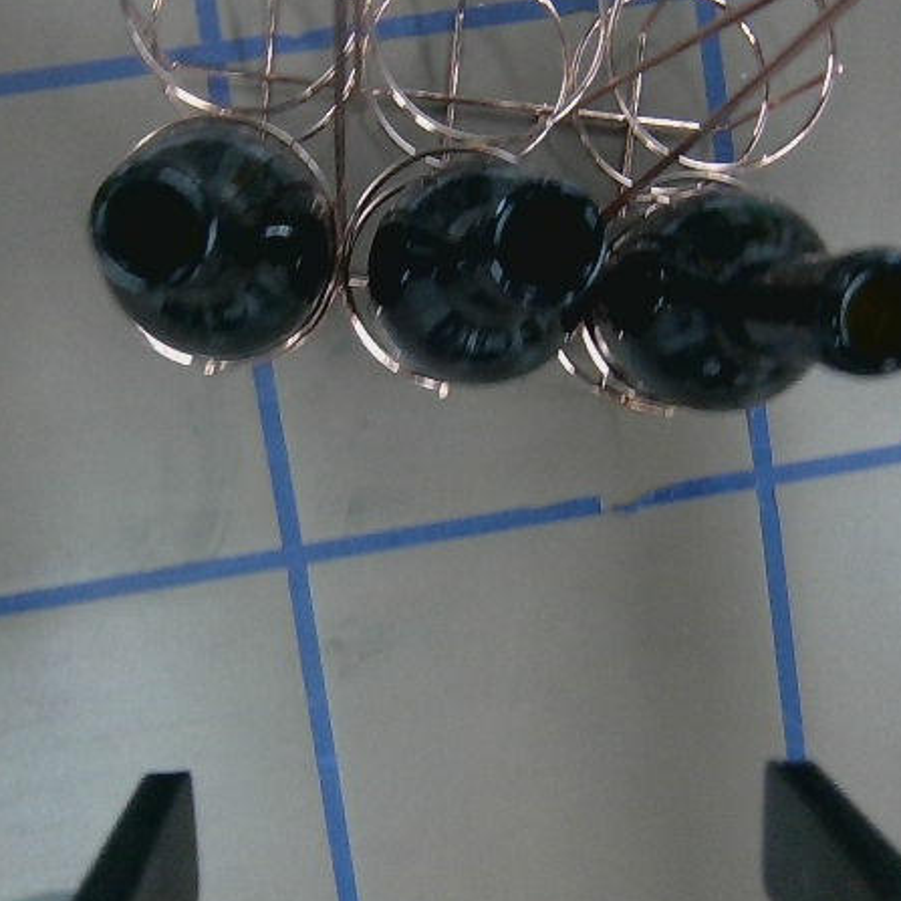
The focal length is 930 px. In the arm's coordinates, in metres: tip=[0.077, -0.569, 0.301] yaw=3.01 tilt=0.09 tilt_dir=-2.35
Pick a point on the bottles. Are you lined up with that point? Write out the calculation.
Bottles: pixel (482, 283)
Spot straight below the gripper: (398, 547)
Offset right in the picture ≈ 0.012 m
Offset up in the picture ≈ 0.096 m
Picture right, in the arm's axes = (cos(yaw), sin(yaw)) = (cos(3.01), sin(3.01)) = (-0.991, 0.131)
Picture up, in the arm's axes = (-sin(yaw), cos(yaw)) = (-0.131, -0.991)
Move = offset right * picture right + offset up * picture up = 0.012 * (-0.991, 0.131) + 0.096 * (-0.131, -0.991) = (-0.024, -0.094) m
New position = tip + move = (0.077, -0.569) + (-0.024, -0.094) = (0.053, -0.663) m
Distance to move = sqrt((-0.024)^2 + (-0.094)^2) = 0.097 m
Lined up (within 0.02 m)? 0.097 >= 0.02, so no
